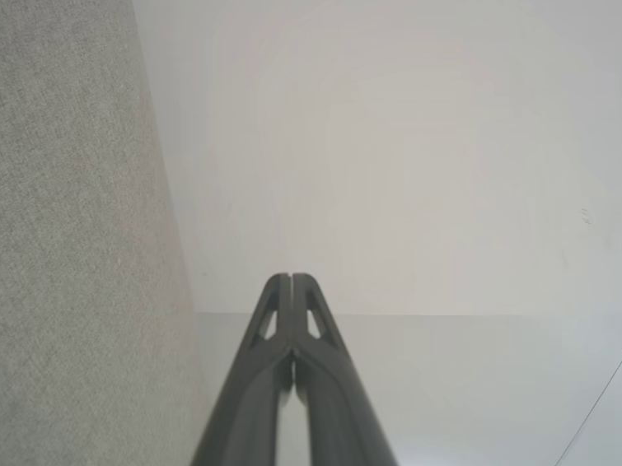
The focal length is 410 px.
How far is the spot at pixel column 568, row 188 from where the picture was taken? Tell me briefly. I'd say 0.430 m.
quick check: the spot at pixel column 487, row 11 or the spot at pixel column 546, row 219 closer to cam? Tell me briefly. The spot at pixel column 487, row 11 is in front.
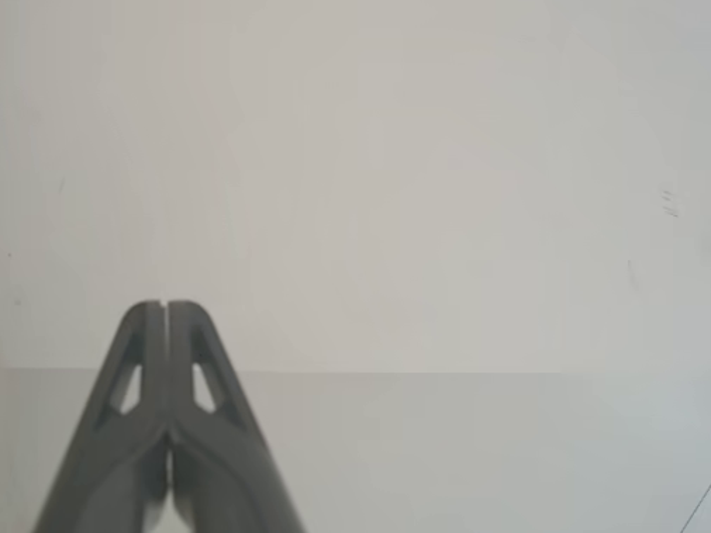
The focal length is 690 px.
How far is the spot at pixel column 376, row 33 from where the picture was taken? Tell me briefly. I'd say 0.475 m.
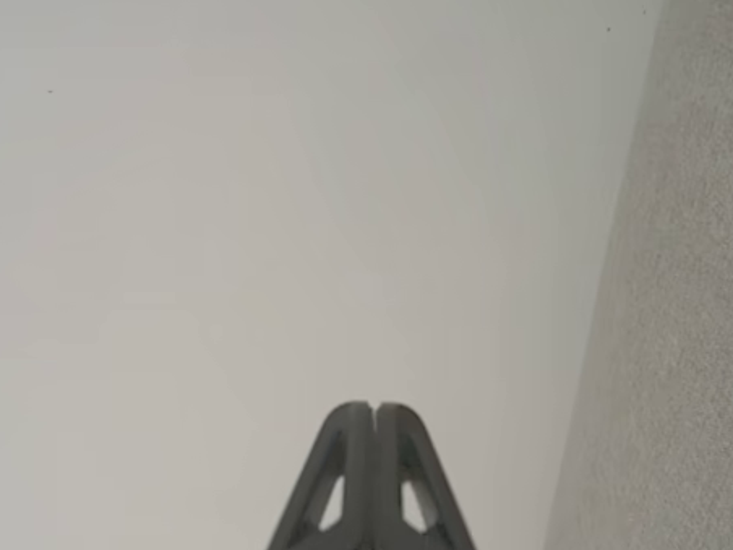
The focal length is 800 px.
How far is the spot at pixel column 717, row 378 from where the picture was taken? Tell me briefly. I'd say 0.261 m.
